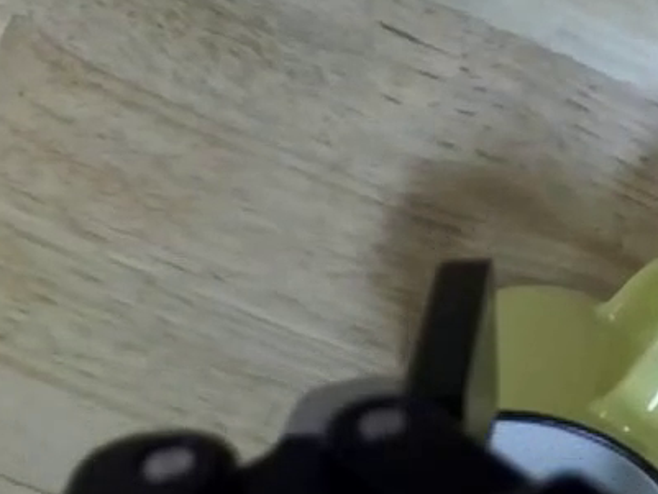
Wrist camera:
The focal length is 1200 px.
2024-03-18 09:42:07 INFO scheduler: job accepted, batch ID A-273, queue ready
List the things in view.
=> A black gripper, a glossy yellow-green item, and a pale round surface with a dark rim, all over a wooden surface.
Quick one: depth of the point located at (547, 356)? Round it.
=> 30 centimetres.
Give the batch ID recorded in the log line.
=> A-273
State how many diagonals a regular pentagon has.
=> A regular pentagon has five diagonals.
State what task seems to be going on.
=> Possibly reaching for an object
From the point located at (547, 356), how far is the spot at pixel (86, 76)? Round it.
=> 16 centimetres.
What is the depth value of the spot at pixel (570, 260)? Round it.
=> 35 centimetres.
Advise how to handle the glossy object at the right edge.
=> Grip gently, as it may be slippery
